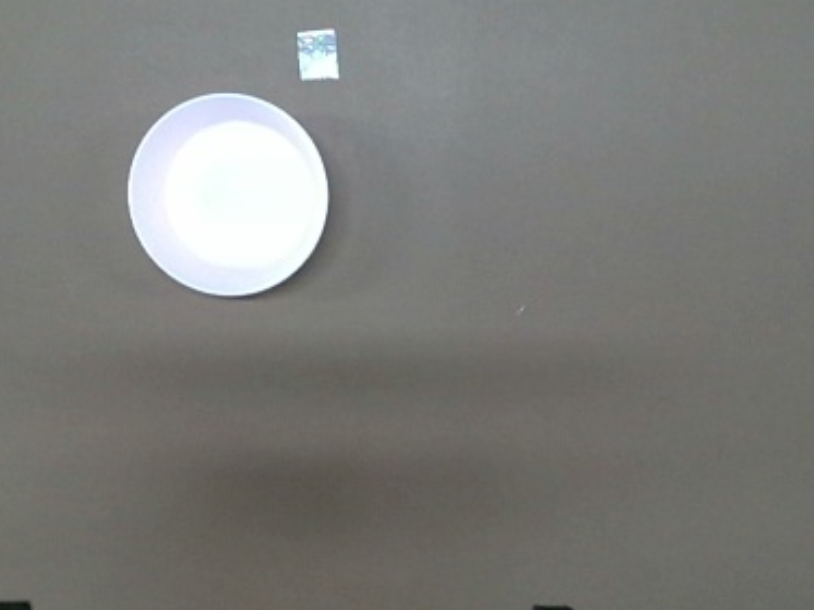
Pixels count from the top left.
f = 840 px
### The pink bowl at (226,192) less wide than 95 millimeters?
no

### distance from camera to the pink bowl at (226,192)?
542 millimeters

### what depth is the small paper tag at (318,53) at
528 millimeters

